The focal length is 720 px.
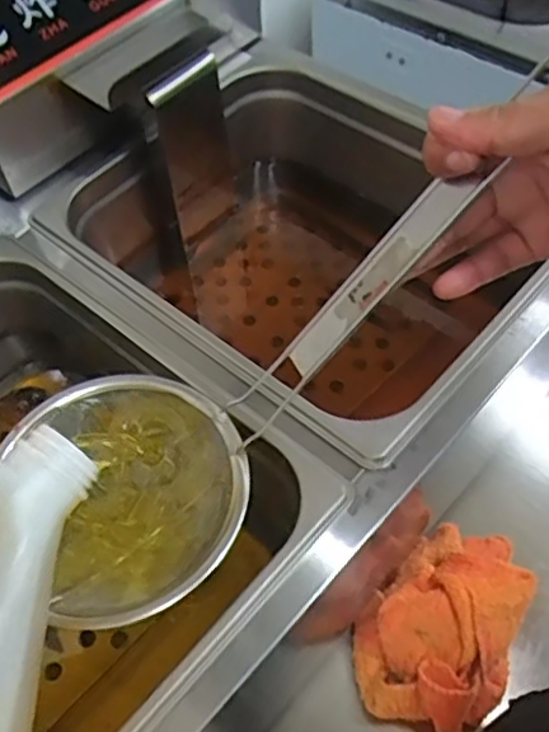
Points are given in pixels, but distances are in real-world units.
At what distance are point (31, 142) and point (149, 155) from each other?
0.286ft

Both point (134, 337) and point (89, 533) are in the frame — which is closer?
point (89, 533)

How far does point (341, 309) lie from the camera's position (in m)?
0.345

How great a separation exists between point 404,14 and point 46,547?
2.204 ft

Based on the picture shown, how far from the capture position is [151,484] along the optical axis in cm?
37.7

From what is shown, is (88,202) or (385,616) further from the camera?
(88,202)

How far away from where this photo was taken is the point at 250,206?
0.700m

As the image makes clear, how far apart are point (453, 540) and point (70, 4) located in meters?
0.460

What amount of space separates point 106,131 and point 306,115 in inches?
7.07

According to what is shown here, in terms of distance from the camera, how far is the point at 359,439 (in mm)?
406

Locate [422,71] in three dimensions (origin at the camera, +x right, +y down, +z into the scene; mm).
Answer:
(157, -312, 785)

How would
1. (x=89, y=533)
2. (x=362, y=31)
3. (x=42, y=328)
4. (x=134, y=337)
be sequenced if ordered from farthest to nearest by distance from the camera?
(x=362, y=31), (x=42, y=328), (x=134, y=337), (x=89, y=533)

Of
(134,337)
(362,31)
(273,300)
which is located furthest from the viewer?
(362,31)

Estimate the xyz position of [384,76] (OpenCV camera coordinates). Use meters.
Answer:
(0.123, -0.323, 0.825)

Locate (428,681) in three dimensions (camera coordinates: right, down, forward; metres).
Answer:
(0.096, 0.198, 0.442)

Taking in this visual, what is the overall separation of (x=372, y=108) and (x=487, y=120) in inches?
12.39

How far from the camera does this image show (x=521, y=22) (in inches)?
28.30

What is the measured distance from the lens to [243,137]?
66.4 centimetres

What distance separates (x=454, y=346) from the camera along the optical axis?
1.825 feet

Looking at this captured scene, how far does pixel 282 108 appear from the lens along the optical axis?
24.85 inches

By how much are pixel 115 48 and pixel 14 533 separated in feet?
1.233

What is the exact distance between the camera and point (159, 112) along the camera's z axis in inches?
20.40

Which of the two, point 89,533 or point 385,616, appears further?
point 385,616
